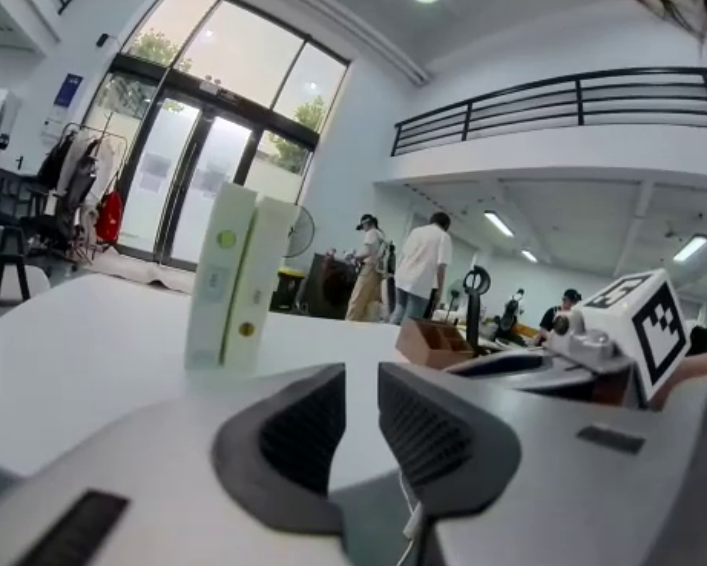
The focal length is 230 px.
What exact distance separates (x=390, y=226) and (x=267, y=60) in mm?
3530

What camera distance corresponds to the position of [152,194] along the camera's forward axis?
91.49 inches

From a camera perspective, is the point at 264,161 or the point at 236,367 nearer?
the point at 236,367

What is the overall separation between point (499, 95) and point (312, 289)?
3660mm

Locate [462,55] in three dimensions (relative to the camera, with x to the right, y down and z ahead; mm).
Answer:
(1835, -3719, 2495)

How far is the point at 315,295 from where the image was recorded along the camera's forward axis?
121.33 inches

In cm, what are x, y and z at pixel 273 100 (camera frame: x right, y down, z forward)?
(-123.1, -269.9, 270.8)

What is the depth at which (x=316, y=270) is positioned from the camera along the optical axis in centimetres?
315.2

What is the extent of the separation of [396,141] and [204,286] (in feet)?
14.063

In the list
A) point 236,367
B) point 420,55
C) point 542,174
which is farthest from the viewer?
point 420,55

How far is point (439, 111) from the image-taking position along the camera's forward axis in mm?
2849

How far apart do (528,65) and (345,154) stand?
9.814ft

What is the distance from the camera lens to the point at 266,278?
0.375 metres

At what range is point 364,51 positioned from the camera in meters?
2.791

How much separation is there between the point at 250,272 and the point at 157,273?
2947mm

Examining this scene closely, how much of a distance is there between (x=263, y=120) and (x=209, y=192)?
130.8 centimetres

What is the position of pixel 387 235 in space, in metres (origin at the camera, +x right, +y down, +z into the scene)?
(0.632, -0.885, 4.201)

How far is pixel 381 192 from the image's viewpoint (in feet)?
12.673

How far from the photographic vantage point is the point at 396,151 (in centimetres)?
363.9

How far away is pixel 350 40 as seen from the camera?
259.8 centimetres

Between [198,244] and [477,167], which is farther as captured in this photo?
[198,244]

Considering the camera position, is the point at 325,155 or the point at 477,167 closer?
the point at 477,167

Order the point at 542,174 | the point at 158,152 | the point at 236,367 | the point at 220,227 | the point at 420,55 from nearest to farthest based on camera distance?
the point at 220,227
the point at 236,367
the point at 542,174
the point at 158,152
the point at 420,55
